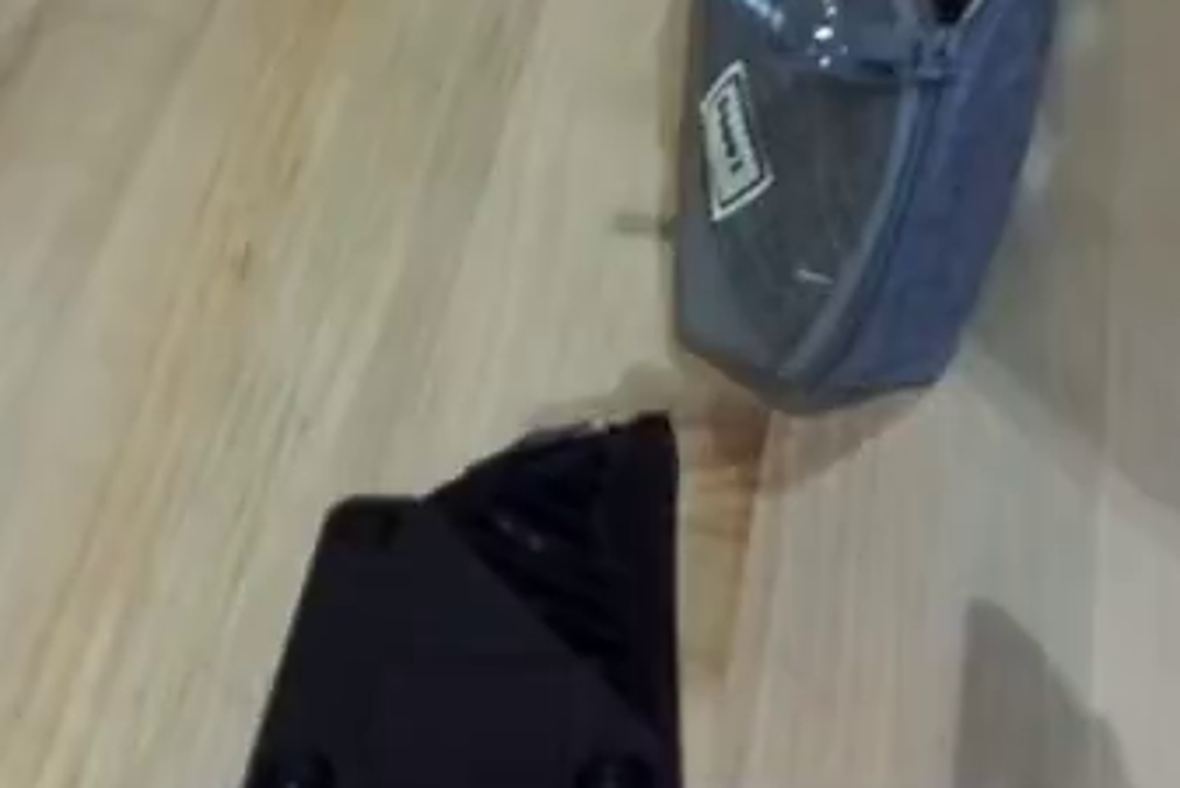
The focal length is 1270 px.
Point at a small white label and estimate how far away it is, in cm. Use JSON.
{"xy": [730, 110], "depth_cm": 32.5}
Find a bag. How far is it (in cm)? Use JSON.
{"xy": [859, 96], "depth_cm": 28.5}
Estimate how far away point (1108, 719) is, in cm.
31.7
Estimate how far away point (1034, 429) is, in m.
0.349
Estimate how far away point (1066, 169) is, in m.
0.389
